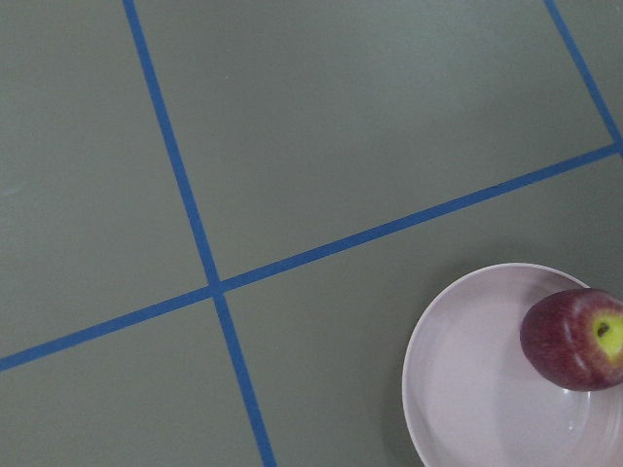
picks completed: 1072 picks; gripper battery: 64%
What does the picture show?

It shows a dark red, apple-like fruit in a pale round dish on a grey surface marked with blue lines.

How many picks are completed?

1072 picks have been completed.

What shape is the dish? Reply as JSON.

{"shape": "round"}

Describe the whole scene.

A grey surface is crossed by straight blue lines that form a grid. In the lower right, a pale pinkish dish holds a dark red fruit with a yellow-green patch, and both are partly cut off by the edge of the photo.

Need the farther of the spot at (x=370, y=170) and the apple at (x=574, y=338) from the camera.

The spot at (x=370, y=170) is further away.

Tell me the distance from the camera to the spot at (x=129, y=189).

It's roughly 40.4 cm from the lens.

